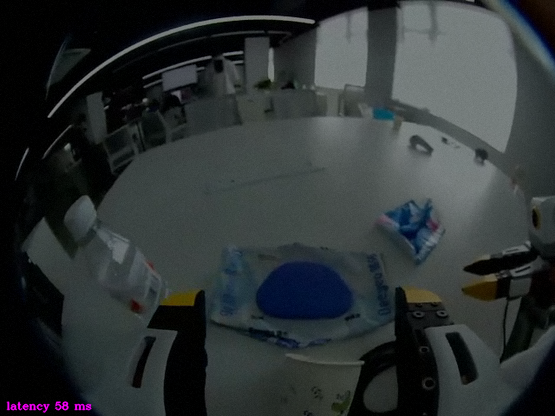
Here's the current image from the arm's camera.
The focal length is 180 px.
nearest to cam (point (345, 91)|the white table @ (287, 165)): the white table @ (287, 165)
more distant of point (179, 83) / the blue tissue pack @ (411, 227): point (179, 83)
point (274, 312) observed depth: 181 mm
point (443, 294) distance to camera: 186 mm
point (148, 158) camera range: 602 mm
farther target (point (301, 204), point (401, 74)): point (401, 74)
